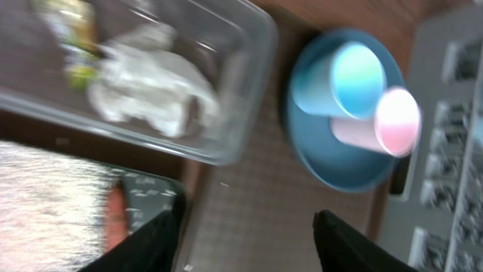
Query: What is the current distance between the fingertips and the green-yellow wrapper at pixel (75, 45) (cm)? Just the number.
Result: 19.1
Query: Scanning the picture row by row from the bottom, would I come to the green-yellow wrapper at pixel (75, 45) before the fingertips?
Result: no
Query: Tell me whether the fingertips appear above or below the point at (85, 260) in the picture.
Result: above
